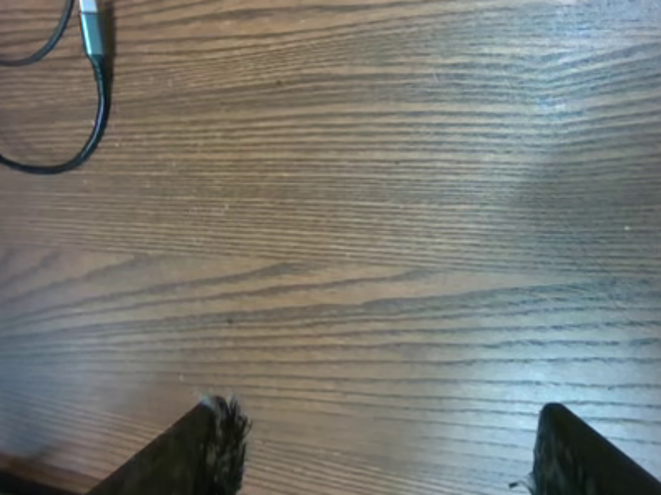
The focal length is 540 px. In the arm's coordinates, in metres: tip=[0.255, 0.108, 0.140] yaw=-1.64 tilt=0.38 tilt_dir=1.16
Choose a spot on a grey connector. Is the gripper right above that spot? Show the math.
Grey connector: at (88, 4)
Going straight down, the gripper lands at: (522, 215)
Gap right in the picture: about -0.232 m
Gap up in the picture: about 0.092 m
Picture right, in the arm's axes = (cos(yaw), sin(yaw)) = (cos(-1.64), sin(-1.64)) = (-0.069, -0.998)
Picture up, in the arm's axes = (-sin(yaw), cos(yaw)) = (0.998, -0.069)
Move = gap right * picture right + gap up * picture up = -0.232 * (-0.069, -0.998) + 0.092 * (0.998, -0.069) = (0.108, 0.225) m
Goal = tip + move = (0.255, 0.108) + (0.108, 0.225) = (0.363, 0.333) m
Distance to move = sqrt(0.108^2 + 0.225^2) = 0.250 m
Lined up (within 0.02 m)? 0.250 >= 0.02, so no
